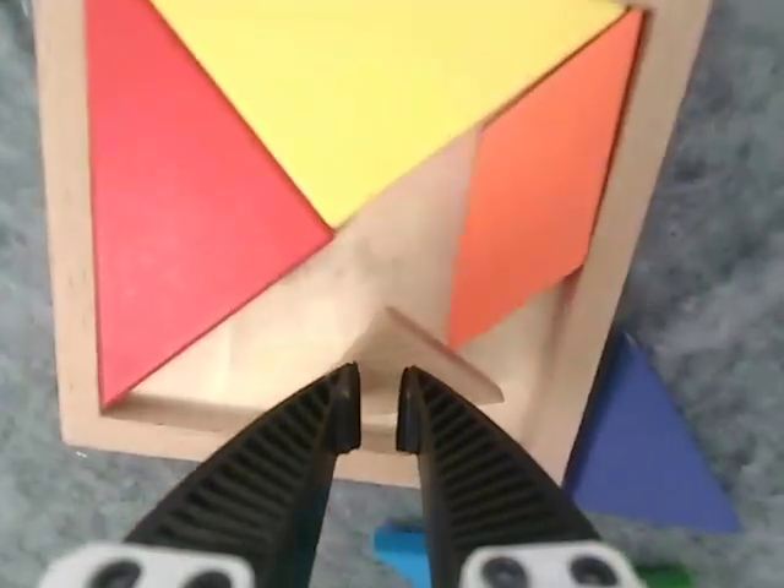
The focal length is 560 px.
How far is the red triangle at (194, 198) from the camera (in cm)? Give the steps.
Real span ≈ 4.3 cm
Endpoints: (91, 202), (301, 194)
Apparent span = √((301 - 91)² + (202 - 194)²) = 210 px
Depth = focal length · real span / apparent span = 560 · 4.3 / 210 = 11.5 cm
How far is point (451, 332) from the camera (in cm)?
12.7
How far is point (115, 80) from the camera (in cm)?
10.7
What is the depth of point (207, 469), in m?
0.091
